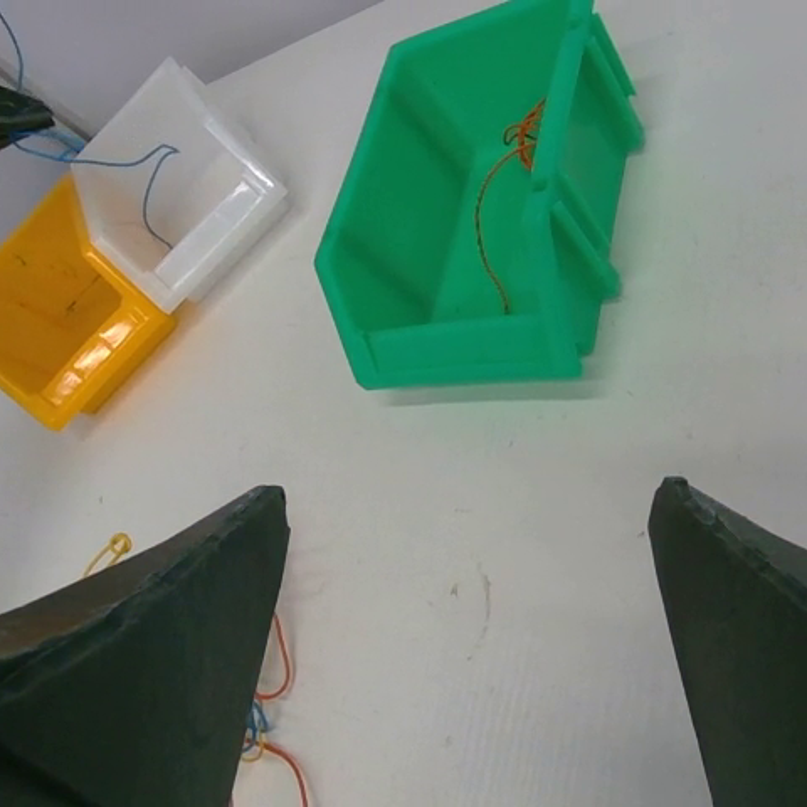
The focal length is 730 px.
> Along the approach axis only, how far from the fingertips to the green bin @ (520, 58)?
28.7 centimeters
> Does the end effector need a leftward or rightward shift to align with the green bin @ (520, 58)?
right
